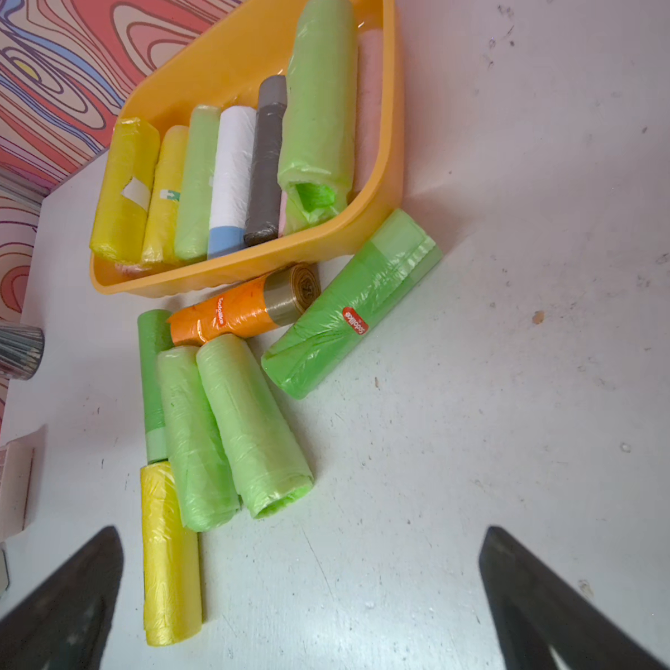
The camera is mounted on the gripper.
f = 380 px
If the yellow roll seen at (171, 542) were exchanged with the bright green roll seen at (398, 254), would the yellow roll seen at (171, 542) have to travel leftward in the camera's view? Return JSON.
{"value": "no"}
If I crop a thin strip at a time from the left side, which of the yellow roll seen at (171, 542) or the bright green roll seen at (398, 254) stays in the picture longer? Return JSON.
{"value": "the bright green roll"}
If someone viewed this photo upside down, would the thin green roll seen at (316, 168) look lower than the yellow roll seen at (171, 542) to them? Return JSON.
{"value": "yes"}
If you spun the picture half a turn, which of the labelled green roll seen at (208, 496) or the thin green roll seen at (316, 168) would sit higher in the frame? Return JSON.
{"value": "the labelled green roll"}
If you convert top-origin pixel y to y-up coordinates using y' = height - y, which has the smaller y', the bright green roll seen at (398, 254) or the yellow roll seen at (171, 542)? Return JSON.
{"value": "the yellow roll"}
Measuring each object's horizontal distance from the right edge of the image, which is farther, the thin green roll seen at (316, 168) or the labelled green roll seen at (208, 496)? Return JSON.
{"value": "the labelled green roll"}
